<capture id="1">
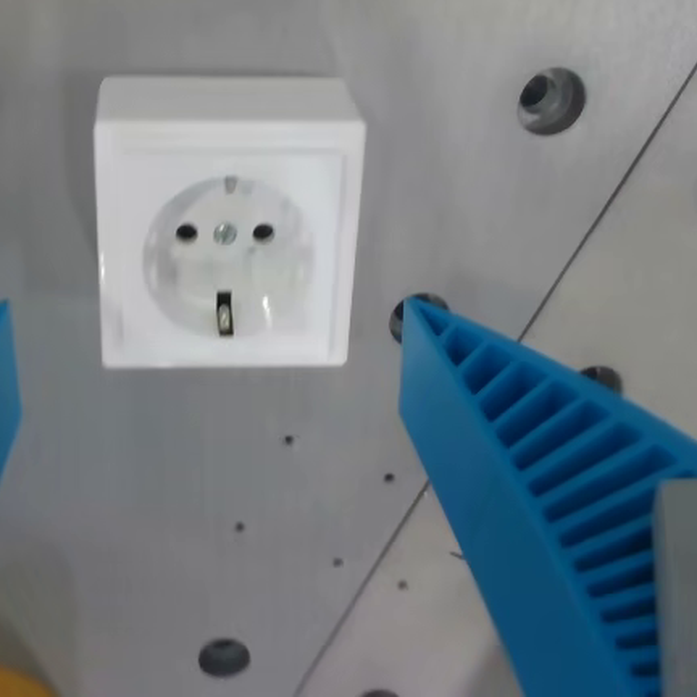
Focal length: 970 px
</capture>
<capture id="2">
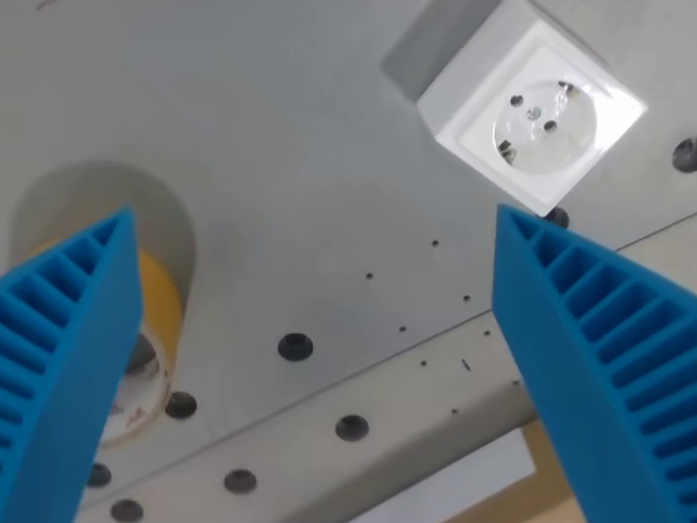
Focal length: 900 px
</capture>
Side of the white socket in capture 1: left.
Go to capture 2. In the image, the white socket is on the right.
